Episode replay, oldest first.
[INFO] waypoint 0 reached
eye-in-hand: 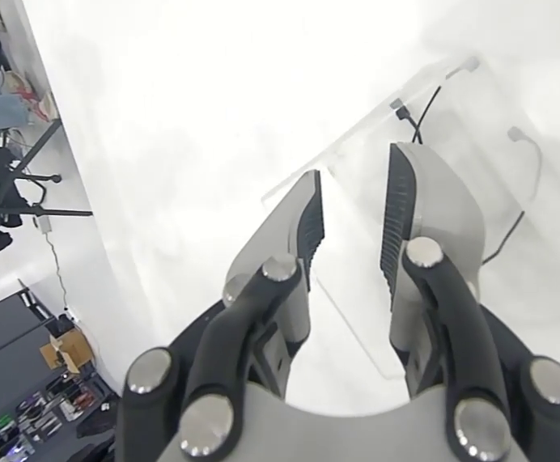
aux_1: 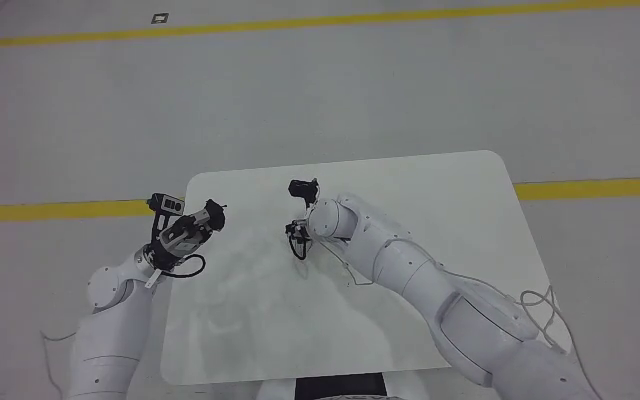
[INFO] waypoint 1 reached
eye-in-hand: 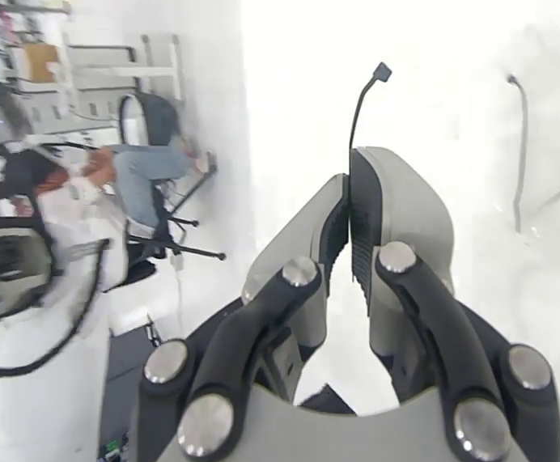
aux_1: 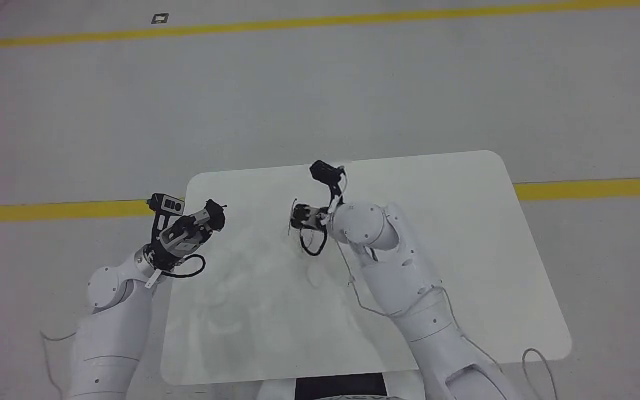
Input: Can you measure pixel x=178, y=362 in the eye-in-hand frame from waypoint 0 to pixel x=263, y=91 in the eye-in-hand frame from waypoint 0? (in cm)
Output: Approximately 13.6 centimetres.
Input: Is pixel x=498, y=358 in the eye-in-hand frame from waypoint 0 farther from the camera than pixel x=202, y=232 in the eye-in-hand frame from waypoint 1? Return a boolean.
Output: False
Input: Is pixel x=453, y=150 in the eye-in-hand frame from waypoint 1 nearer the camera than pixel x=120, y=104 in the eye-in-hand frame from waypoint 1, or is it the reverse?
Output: Pixel x=453, y=150 in the eye-in-hand frame from waypoint 1.
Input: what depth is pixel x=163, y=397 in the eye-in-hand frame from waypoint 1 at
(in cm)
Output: Approximately 7.5 centimetres.
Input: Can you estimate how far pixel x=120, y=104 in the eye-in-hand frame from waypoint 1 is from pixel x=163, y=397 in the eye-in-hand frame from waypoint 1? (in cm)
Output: Approximately 310.0 centimetres.
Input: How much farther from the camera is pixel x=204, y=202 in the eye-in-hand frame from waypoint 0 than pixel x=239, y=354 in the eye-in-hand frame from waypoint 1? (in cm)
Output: 19.2 centimetres.
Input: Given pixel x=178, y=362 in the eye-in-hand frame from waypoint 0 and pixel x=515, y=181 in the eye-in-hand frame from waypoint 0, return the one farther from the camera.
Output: Pixel x=515, y=181 in the eye-in-hand frame from waypoint 0.
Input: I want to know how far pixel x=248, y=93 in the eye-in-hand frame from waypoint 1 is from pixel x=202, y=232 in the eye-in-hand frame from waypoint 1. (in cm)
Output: Approximately 244.1 centimetres.
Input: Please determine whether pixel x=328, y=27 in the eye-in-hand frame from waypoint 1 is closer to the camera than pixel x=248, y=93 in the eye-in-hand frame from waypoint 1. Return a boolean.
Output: True
